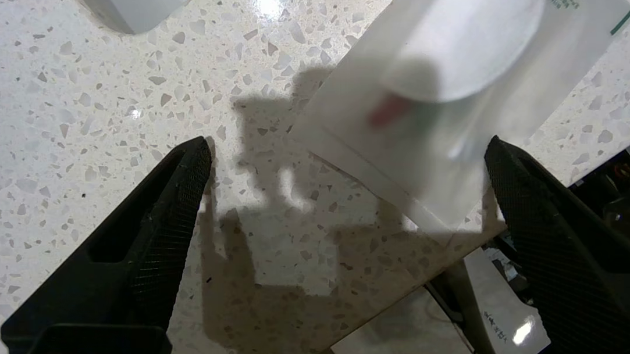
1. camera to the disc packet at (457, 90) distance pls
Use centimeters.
roughly 12.3 centimeters
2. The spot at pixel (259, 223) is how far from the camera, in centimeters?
roughly 13.6 centimeters
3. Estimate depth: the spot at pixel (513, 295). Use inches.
roughly 30.1 inches
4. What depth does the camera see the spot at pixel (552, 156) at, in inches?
roughly 5.0 inches
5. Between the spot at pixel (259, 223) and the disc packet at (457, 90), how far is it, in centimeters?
roughly 8.2 centimeters
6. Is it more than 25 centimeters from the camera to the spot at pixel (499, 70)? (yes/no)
no
